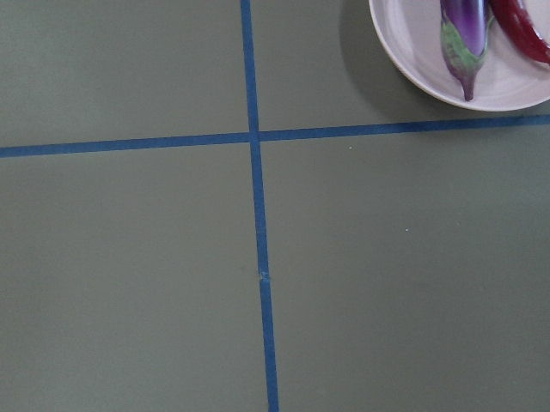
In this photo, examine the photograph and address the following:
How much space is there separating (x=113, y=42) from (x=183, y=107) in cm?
9.6

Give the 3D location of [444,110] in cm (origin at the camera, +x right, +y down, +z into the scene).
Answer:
(16.6, -9.6, 39.2)

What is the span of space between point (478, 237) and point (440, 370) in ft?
0.431

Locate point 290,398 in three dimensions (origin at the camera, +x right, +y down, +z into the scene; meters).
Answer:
(0.014, 0.177, 0.372)

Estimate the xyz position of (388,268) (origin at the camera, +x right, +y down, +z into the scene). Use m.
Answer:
(0.107, 0.057, 0.382)

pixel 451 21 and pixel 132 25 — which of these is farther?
pixel 132 25

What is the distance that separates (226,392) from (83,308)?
156 mm

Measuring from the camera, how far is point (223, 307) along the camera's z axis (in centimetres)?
37.8

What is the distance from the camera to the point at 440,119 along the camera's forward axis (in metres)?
0.392

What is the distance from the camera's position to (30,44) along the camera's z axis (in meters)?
0.395

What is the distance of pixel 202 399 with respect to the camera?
371 millimetres

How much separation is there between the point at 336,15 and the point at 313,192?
0.592ft

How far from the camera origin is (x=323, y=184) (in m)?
0.387

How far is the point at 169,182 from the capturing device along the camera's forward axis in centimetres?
38.6

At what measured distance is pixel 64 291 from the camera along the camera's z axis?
377 millimetres

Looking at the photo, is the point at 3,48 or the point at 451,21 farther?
the point at 3,48

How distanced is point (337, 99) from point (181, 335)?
27.1cm

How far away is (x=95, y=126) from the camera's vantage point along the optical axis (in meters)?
0.389

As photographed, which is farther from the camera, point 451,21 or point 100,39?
point 100,39

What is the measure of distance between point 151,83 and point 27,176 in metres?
0.150

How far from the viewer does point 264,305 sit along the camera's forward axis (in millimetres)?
378
